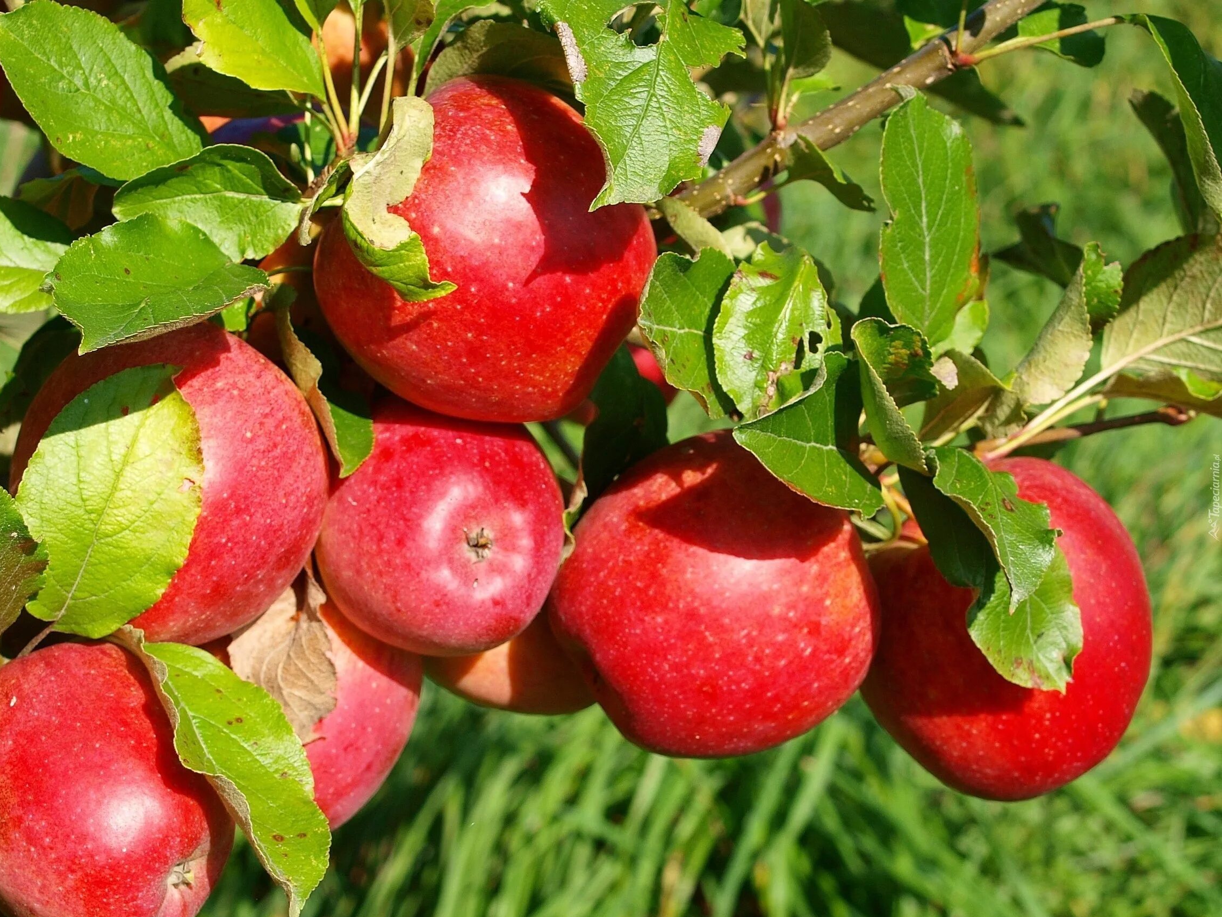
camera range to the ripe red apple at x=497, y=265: 41.2 centimeters
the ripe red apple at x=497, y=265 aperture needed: 7.5 centimeters
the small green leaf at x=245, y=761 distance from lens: 40.4 centimeters
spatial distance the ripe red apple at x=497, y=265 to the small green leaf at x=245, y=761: 12.2 centimeters
